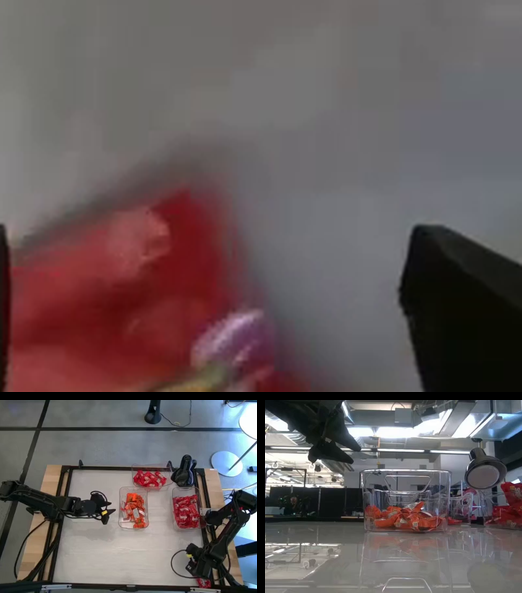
pixel (296, 142) ↔ pixel (476, 343) distance (centimeters): 4.6
camera range to pixel (320, 132) (centimeters): 13.0
more distant of pixel (265, 333) / pixel (225, 58): pixel (265, 333)
distance from camera to pixel (314, 348) (centimeters): 15.3
pixel (296, 142) observed depth (centimeters): 13.1
pixel (115, 264) depth beyond pixel (476, 343) (centimeters): 3.9
pixel (115, 264) → pixel (225, 58) length (centimeters): 3.8
